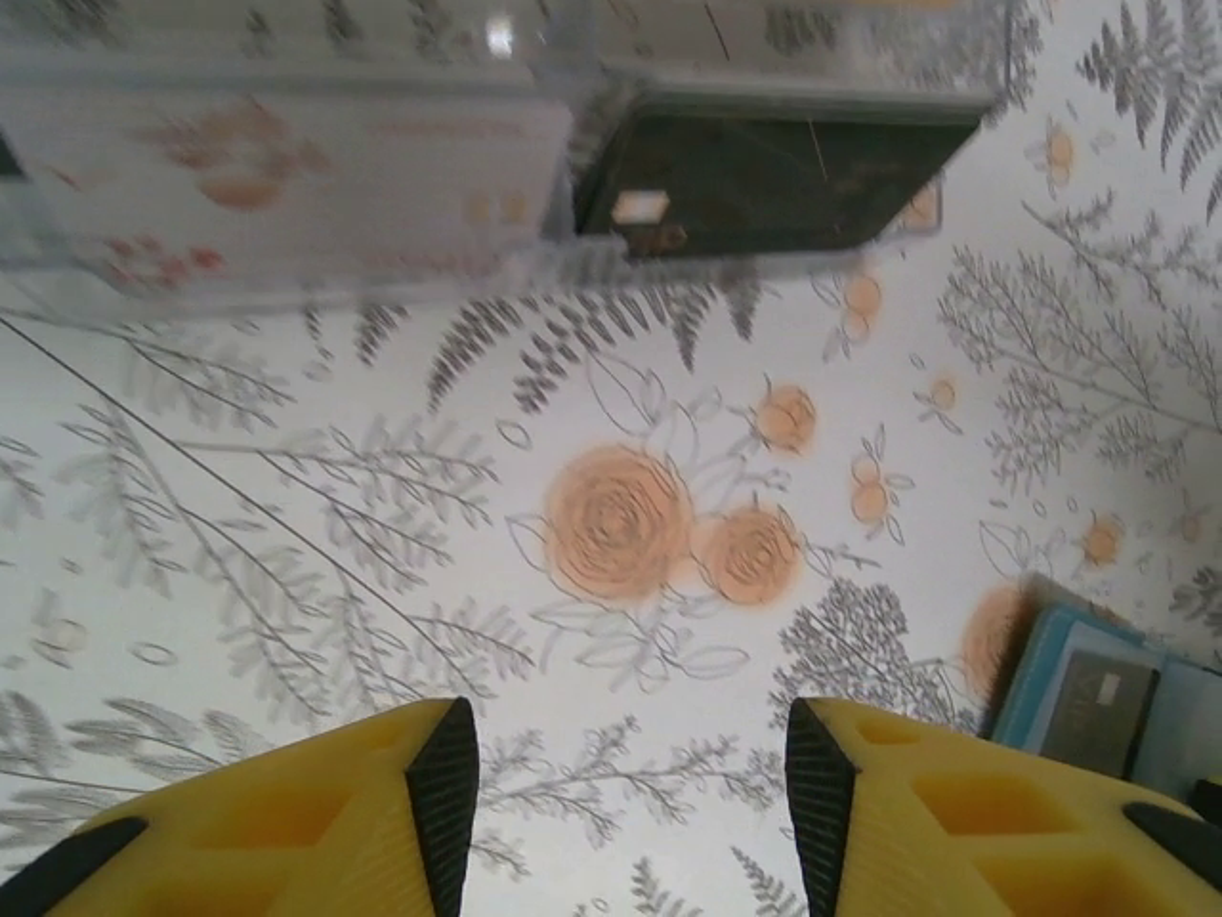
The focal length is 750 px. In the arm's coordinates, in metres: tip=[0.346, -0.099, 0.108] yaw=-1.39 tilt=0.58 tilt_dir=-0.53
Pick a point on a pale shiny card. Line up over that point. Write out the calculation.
Pale shiny card: pixel (287, 191)
Where the gripper would land: (477, 595)
Offset right in the picture ≈ -0.040 m
Offset up in the picture ≈ 0.081 m
Picture right, in the arm's axes = (cos(yaw), sin(yaw)) = (cos(-1.39), sin(-1.39)) = (0.180, -0.984)
Picture up, in the arm's axes = (-sin(yaw), cos(yaw)) = (0.984, 0.180)
Move = offset right × picture right + offset up × picture up = -0.040 × (0.180, -0.984) + 0.081 × (0.984, 0.180) = (0.073, 0.054) m
Goal = tip + move = (0.346, -0.099) + (0.073, 0.054) = (0.419, -0.045) m
Length of the move = √(0.073² + 0.054²) = 0.091 m
Lined up already (within 0.02 m)? 0.091 ≥ 0.02, so no
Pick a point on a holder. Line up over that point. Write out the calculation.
Holder: pixel (1070, 660)
Where the gripper would land: (477, 595)
Offset right in the picture ≈ 0.189 m
Offset up in the picture ≈ -0.037 m
Picture right, in the arm's axes = (cos(yaw), sin(yaw)) = (cos(-1.39), sin(-1.39)) = (0.180, -0.984)
Picture up, in the arm's axes = (-sin(yaw), cos(yaw)) = (0.984, 0.180)
Move = offset right × picture right + offset up × picture up = 0.189 × (0.180, -0.984) + (-0.037) × (0.984, 0.180) = (-0.002, -0.193) m
Goal = tip + move = (0.346, -0.099) + (-0.002, -0.193) = (0.344, -0.292) m
Length of the move = √((-0.002)² + (-0.193)²) = 0.193 m
Lined up already (within 0.02 m)? 0.193 ≥ 0.02, so no
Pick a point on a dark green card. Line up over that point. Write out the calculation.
Dark green card: pixel (783, 172)
Where the gripper would land: (477, 595)
Offset right in the picture ≈ 0.058 m
Offset up in the picture ≈ 0.094 m
Picture right, in the arm's axes = (cos(yaw), sin(yaw)) = (cos(-1.39), sin(-1.39)) = (0.180, -0.984)
Picture up, in the arm's axes = (-sin(yaw), cos(yaw)) = (0.984, 0.180)
Move = offset right × picture right + offset up × picture up = 0.058 × (0.180, -0.984) + 0.094 × (0.984, 0.180) = (0.103, -0.040) m
Goal = tip + move = (0.346, -0.099) + (0.103, -0.040) = (0.449, -0.139) m
Length of the move = √(0.103² + (-0.040)²) = 0.110 m
Lined up already (within 0.02 m)? 0.110 ≥ 0.02, so no
